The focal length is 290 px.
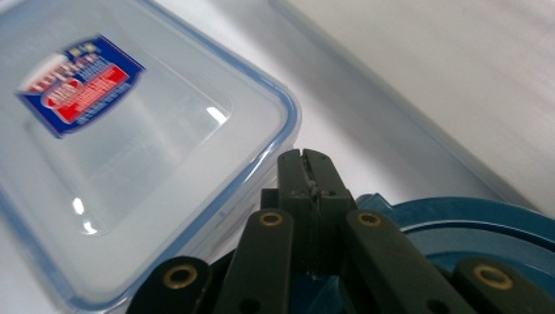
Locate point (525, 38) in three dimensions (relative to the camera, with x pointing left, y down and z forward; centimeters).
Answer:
(-17.8, -8.5, 20.3)

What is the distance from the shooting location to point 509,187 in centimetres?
16.1

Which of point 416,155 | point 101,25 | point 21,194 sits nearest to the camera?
point 21,194

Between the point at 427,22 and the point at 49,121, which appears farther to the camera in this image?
the point at 427,22

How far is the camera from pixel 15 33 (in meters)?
0.156

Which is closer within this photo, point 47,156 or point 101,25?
point 47,156

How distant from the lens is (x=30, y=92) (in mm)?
137

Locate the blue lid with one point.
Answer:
(471, 229)

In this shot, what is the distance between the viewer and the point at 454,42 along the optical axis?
0.676 ft

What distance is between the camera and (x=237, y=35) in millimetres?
239

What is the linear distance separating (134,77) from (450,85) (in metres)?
0.195

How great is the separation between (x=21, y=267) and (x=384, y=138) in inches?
9.48

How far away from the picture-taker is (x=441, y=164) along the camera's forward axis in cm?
18.3

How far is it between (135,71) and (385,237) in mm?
135

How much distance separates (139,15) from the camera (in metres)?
0.159

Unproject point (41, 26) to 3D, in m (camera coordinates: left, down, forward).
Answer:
(0.130, -0.072, 0.157)

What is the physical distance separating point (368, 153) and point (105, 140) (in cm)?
15.1

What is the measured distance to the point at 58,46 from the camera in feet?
0.488
